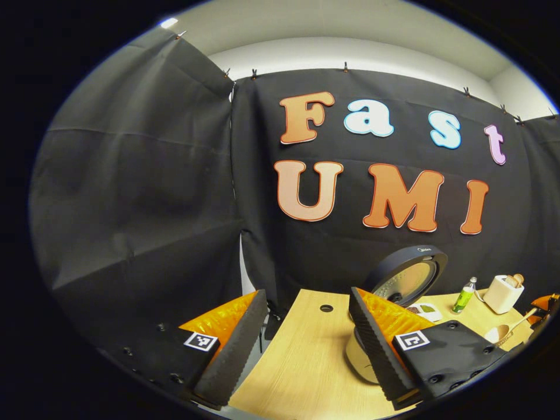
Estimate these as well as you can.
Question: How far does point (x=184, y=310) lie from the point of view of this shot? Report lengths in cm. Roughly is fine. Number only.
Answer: 56

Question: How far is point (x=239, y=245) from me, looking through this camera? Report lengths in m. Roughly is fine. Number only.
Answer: 1.02

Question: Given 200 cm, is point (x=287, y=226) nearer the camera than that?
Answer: Yes

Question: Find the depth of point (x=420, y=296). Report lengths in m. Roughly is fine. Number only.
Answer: 0.35

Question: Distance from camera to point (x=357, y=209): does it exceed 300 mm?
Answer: Yes

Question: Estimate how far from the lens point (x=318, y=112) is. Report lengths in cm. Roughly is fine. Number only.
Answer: 78

